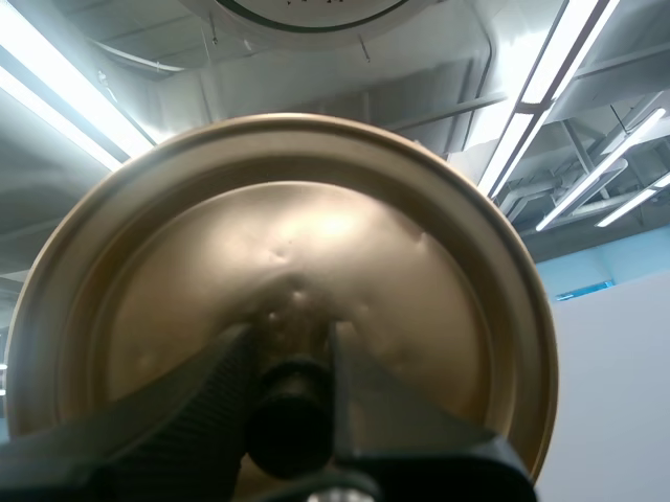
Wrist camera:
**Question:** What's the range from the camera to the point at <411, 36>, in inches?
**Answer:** Close to 79.0 in.

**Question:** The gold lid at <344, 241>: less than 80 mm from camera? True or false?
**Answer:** false

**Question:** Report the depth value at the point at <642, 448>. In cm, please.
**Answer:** Maybe 46.6 cm.

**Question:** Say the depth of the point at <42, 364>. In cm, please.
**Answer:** That's 12.9 cm.

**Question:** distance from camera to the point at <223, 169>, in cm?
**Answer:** 13.8 cm or so.

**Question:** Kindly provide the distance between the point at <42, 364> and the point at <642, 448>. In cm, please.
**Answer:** About 58.8 cm, straight-line.

